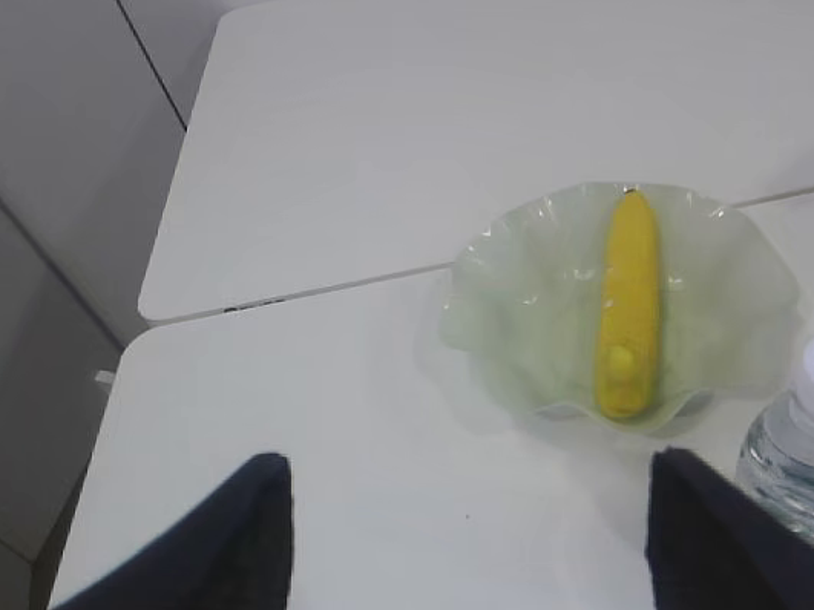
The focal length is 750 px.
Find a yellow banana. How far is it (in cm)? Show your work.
Pixel: (630, 308)
Edge pixels: (602, 303), (661, 307)
Apparent size = √((661 - 602)² + (307 - 303)²) = 59 px
Actual size ≈ 3.8 cm
Distance = focal length × actual size / apparent size = 750 × 3.8 / 59 = 48.3 cm
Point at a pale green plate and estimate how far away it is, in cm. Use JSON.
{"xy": [502, 318], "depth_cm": 52.3}
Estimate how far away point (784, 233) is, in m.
0.556
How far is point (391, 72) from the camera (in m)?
0.834
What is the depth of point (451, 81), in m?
0.797
